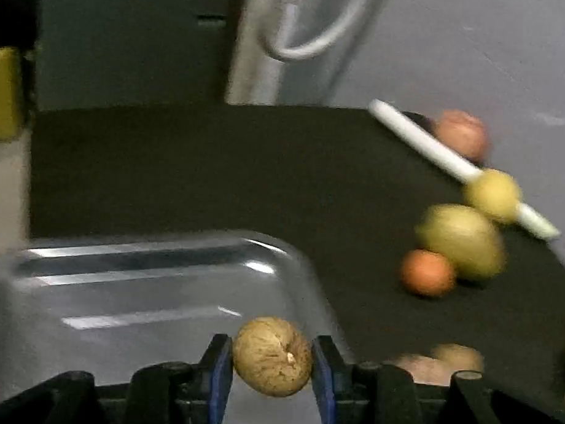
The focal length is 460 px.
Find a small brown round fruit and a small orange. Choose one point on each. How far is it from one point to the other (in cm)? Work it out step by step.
Small brown round fruit: at (272, 356), depth ≈ 14.6 cm
Small orange: at (428, 271), depth ≈ 31.4 cm
Offset in the image plane ≈ 11.2 cm
Depth offset = 31.4 - 14.6 = 16.8 cm
Straight-line distance = sqrt(offset in the image plane^2 + depth offset^2) = sqrt(11.2^2 + 16.8^2) = 20.2 cm
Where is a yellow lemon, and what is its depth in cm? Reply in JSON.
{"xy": [493, 195], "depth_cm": 38.4}
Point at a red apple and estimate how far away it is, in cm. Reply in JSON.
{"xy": [461, 130], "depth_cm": 47.0}
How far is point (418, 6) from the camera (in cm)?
55.6
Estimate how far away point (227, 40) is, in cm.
79.1
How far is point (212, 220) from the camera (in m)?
0.334
